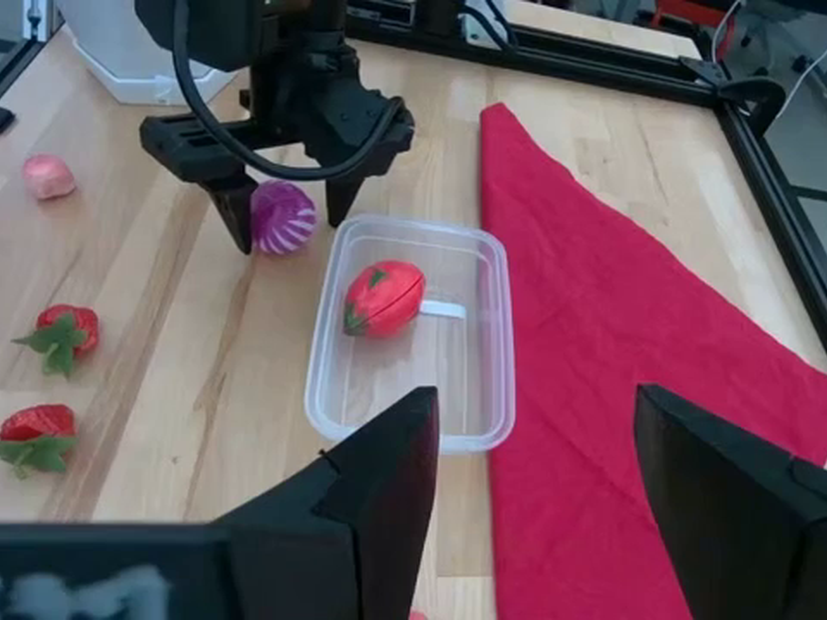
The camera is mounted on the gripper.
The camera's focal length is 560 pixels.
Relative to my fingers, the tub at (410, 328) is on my left.
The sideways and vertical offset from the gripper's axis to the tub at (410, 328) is 0.063m left and 0.099m down.
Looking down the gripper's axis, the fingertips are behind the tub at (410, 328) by 0.286m.
